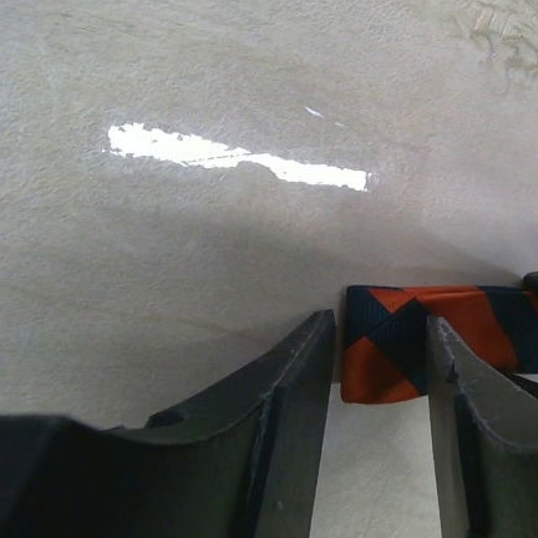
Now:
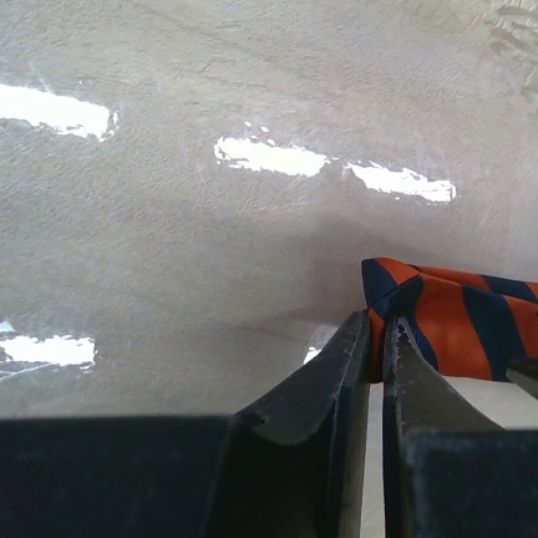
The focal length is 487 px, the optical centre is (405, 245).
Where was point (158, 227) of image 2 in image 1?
[19, 186]
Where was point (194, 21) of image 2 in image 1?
out of view
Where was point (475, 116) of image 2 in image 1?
[423, 60]
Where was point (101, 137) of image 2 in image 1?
out of view
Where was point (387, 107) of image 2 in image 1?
[324, 42]
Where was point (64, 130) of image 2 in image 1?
out of view
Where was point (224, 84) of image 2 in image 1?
out of view
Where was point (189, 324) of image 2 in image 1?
[75, 319]
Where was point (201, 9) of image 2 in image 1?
out of view
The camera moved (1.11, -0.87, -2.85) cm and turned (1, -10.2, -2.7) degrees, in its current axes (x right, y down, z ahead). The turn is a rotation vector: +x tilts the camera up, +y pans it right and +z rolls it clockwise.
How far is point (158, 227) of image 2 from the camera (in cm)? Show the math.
Same point in image 1: (19, 186)
Lens distortion: too large to triangulate
Depth by eye: about 14.7 cm
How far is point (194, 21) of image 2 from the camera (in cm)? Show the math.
Same point in image 1: out of view, so can't triangulate
Depth by eye: about 14.7 cm
